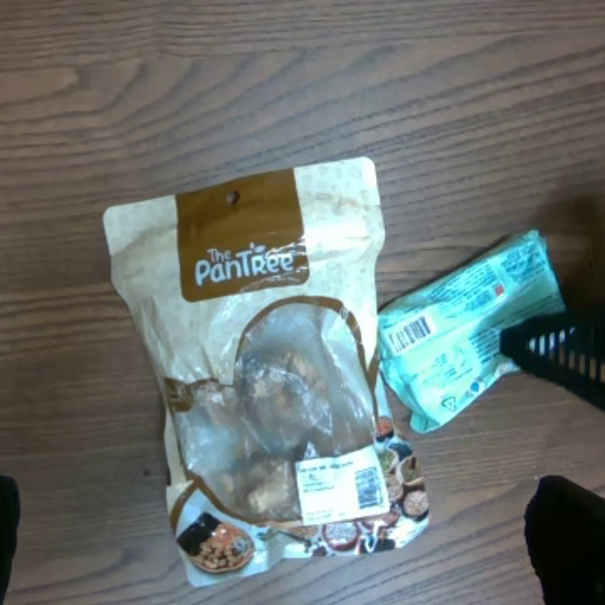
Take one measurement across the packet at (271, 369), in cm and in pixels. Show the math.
Physical span: about 21.6 cm
Opposite edges: (235, 181), (308, 557)
Span in pixels = sqrt((308 - 235)^2 + (557 - 181)^2) = 383 px
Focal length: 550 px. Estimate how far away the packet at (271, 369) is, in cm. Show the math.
Distance = focal length * physical span / span in pixels = 550 * 21.6 / 383 = 31.0 cm
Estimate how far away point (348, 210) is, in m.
0.297
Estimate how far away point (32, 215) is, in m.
0.311
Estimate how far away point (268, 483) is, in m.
0.303
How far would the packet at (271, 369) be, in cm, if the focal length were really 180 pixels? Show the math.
Distance = focal length * physical span / span in pixels = 180 * 21.6 / 383 = 10.2 cm
